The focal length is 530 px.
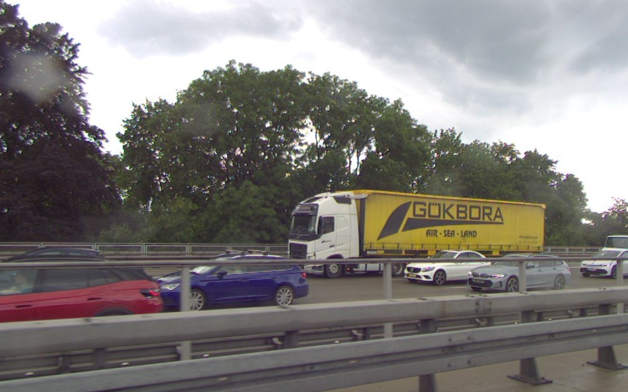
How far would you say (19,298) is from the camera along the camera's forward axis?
306 inches

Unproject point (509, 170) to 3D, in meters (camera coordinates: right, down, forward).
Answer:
(19.81, -2.40, 54.69)

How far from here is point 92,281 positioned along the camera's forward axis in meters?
8.46

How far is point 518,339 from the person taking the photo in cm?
462

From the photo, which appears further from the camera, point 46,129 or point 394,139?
point 394,139

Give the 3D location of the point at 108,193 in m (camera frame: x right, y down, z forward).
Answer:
(-14.86, -0.18, 38.21)

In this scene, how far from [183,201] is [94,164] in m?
6.91

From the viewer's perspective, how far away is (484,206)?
30.2m

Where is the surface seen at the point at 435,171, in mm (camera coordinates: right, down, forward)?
(12900, -2518, 57170)

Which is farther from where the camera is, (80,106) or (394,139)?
(394,139)

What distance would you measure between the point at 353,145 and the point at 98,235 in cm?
3011

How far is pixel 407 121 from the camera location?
52.9m

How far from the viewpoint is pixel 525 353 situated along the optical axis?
4990mm

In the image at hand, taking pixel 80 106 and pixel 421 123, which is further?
pixel 421 123

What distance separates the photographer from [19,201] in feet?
106

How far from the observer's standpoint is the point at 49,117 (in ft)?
113

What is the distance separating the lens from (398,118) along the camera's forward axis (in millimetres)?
46888

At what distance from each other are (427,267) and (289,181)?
20.6m

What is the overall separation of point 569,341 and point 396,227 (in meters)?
21.8

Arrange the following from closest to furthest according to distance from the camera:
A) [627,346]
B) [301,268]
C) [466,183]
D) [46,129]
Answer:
[627,346]
[301,268]
[46,129]
[466,183]

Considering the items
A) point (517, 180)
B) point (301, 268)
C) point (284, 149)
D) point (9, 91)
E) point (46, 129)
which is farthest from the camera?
point (517, 180)

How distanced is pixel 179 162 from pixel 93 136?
42.2 feet

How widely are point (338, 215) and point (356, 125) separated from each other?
68.3 feet
